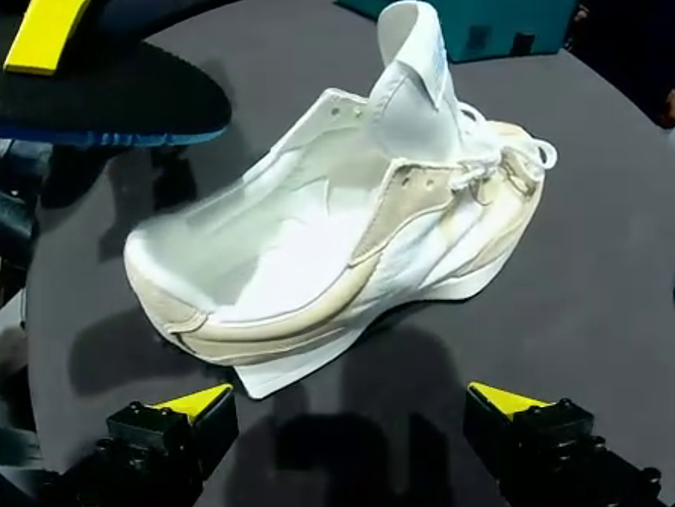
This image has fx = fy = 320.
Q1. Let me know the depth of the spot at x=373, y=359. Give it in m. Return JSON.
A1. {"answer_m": 0.194}

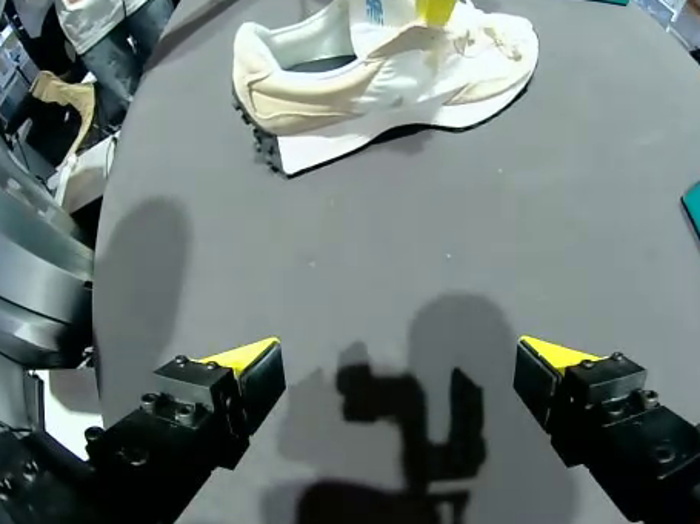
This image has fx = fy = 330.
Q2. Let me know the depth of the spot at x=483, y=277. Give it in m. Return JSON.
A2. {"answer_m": 0.217}

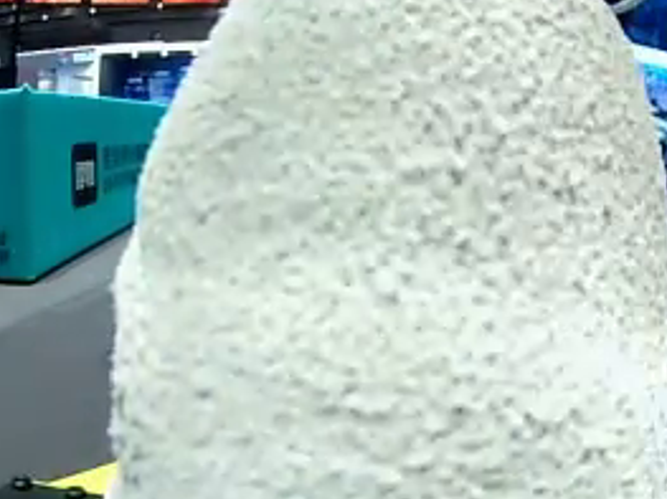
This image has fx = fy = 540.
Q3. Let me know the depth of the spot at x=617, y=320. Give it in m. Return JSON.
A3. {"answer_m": 0.049}

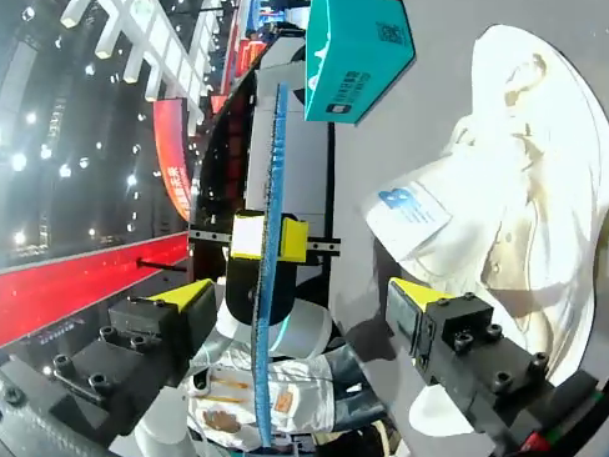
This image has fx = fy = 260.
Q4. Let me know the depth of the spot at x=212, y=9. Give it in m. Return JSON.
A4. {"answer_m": 5.077}

